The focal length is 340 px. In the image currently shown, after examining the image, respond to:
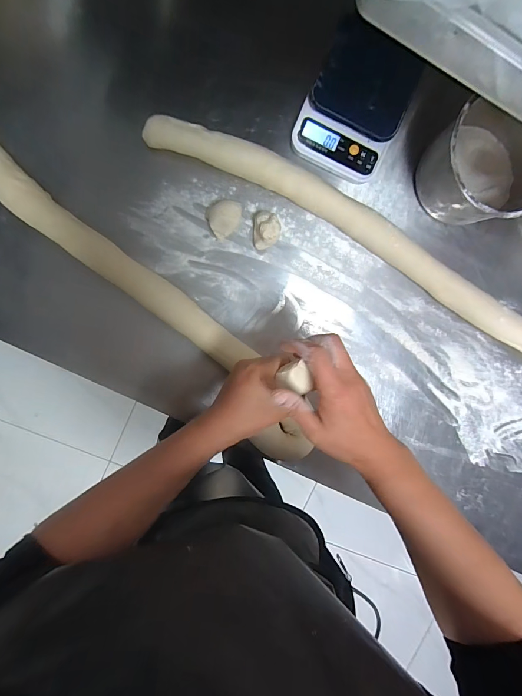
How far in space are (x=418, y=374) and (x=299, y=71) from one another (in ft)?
1.61

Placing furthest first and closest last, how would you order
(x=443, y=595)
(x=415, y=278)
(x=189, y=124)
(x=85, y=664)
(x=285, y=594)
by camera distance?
(x=415, y=278) > (x=189, y=124) > (x=443, y=595) > (x=285, y=594) > (x=85, y=664)

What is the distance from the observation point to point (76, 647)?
0.18 m

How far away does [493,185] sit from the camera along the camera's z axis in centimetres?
51.0

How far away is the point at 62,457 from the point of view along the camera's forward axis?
1.72m

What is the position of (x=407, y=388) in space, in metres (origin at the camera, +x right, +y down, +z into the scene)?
(0.238, 0.066, 0.555)

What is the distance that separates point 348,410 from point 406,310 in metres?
0.28

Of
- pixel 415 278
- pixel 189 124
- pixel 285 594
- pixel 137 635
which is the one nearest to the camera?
pixel 137 635

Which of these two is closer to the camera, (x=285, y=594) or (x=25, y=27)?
(x=285, y=594)

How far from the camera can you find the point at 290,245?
0.51 metres

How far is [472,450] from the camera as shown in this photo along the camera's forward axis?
0.58 meters

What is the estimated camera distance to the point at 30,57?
0.45 meters

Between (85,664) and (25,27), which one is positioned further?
(25,27)

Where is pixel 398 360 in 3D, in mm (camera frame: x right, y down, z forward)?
(221, 20, 550)

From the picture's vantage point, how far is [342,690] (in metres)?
0.21

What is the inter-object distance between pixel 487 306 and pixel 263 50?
0.50 m

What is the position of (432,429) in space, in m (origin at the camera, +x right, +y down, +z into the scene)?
(0.283, 0.134, 0.566)

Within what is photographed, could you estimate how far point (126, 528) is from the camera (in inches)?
13.08

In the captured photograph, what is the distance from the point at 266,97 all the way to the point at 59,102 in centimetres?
28.4

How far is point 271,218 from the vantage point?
1.528 feet

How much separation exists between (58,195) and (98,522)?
0.41 m

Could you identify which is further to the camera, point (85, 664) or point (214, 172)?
point (214, 172)

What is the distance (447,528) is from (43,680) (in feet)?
1.04
